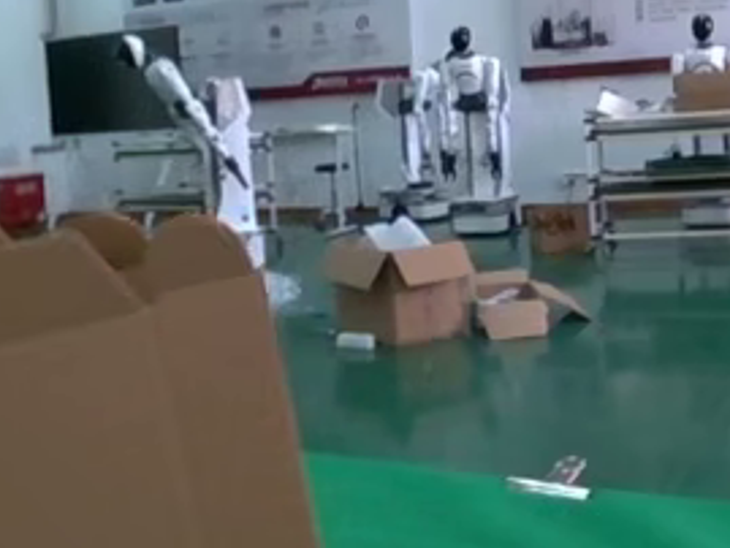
- the spot at x=82, y=419 camera depth: 42 centimetres
- the spot at x=169, y=443 depth: 43 centimetres
- Euclidean distance the spot at x=169, y=443 to the spot at x=128, y=505: 3 centimetres
- the spot at x=128, y=505 z distance from camera: 43 centimetres
- camera range to the spot at x=47, y=421: 42 centimetres
